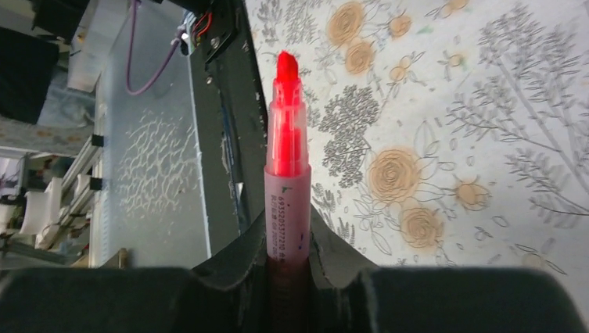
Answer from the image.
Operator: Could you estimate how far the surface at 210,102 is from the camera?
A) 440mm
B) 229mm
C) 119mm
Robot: A)
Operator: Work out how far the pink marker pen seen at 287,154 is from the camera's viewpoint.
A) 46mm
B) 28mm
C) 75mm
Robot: C)
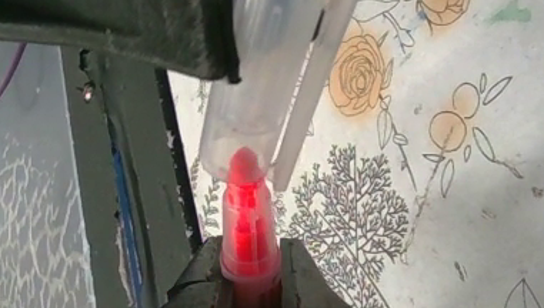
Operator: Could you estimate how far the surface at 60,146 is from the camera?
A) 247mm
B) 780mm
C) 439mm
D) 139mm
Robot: C)
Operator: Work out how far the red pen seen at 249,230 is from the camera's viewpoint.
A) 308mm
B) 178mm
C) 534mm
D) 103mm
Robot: D)
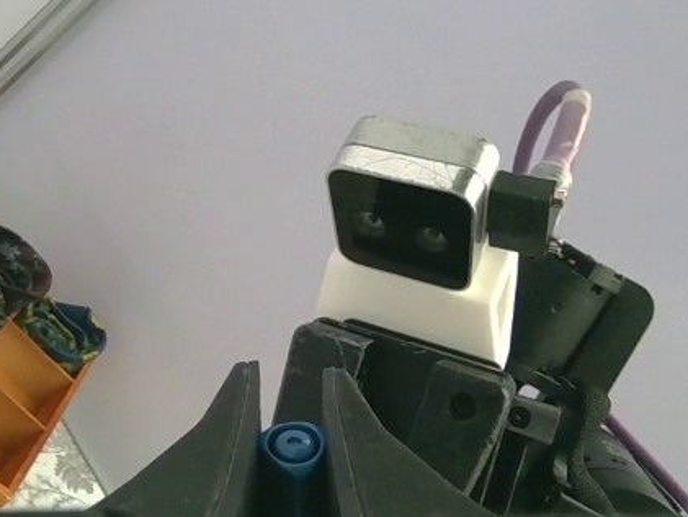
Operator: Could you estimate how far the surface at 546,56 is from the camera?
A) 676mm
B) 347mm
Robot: A)
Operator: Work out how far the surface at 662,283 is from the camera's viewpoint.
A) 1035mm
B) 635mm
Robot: B)
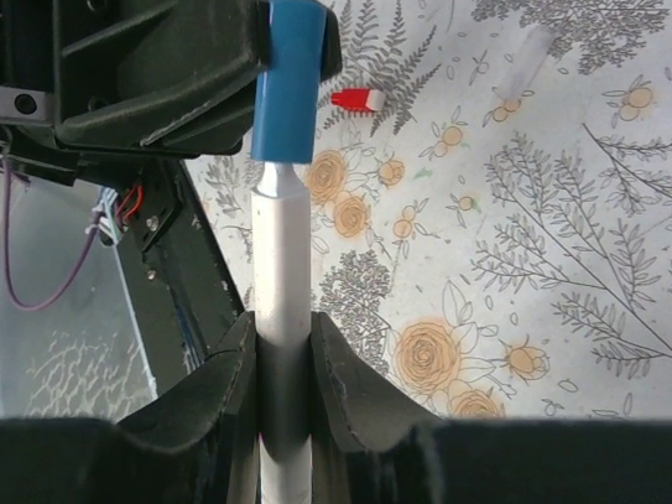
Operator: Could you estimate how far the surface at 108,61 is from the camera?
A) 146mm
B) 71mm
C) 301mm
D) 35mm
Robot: A)
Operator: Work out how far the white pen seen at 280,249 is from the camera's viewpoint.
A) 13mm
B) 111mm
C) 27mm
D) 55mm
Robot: B)
